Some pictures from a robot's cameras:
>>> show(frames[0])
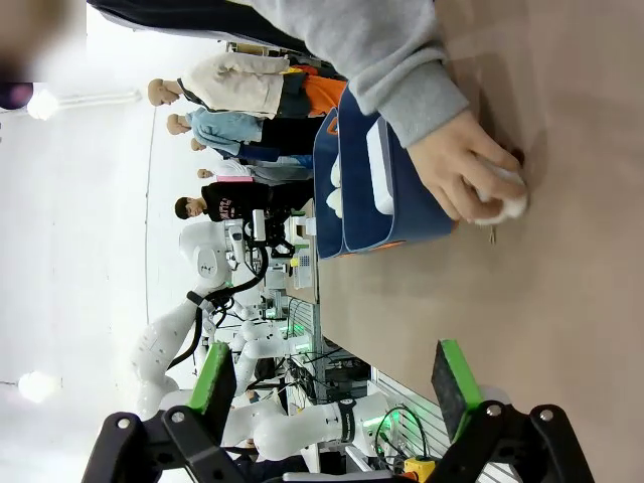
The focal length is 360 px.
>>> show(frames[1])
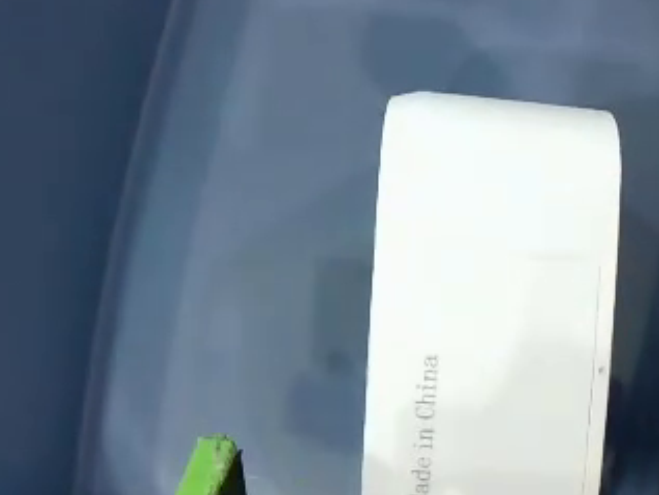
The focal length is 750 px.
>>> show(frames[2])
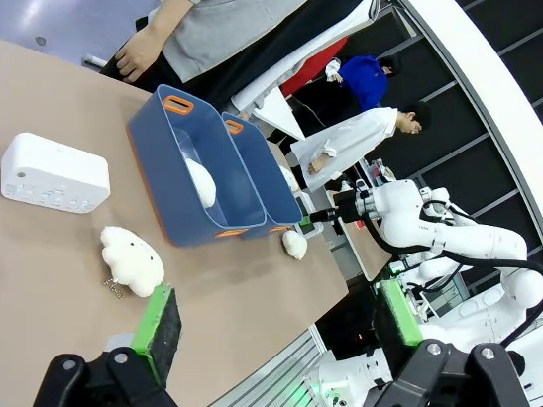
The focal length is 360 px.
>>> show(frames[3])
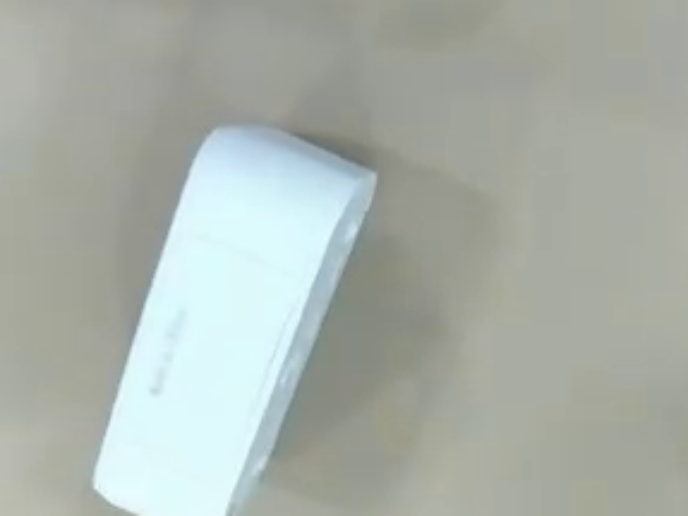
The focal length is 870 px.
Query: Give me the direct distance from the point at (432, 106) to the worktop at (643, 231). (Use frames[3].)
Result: 0.1 metres
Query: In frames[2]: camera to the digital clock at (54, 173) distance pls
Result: 0.3 metres
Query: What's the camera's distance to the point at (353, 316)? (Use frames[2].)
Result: 2.2 metres
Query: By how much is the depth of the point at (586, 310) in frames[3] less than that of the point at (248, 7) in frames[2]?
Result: 0.4 metres
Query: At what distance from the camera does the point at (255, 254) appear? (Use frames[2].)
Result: 0.8 metres
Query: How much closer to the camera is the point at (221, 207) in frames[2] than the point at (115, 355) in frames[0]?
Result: 3.3 metres
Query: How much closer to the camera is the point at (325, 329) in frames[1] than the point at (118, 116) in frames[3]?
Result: 0.1 metres
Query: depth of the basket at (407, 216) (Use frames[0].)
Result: 0.4 metres
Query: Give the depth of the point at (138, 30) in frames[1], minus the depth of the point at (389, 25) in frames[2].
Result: -3.8 metres
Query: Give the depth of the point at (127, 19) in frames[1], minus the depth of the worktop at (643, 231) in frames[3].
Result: -0.1 metres
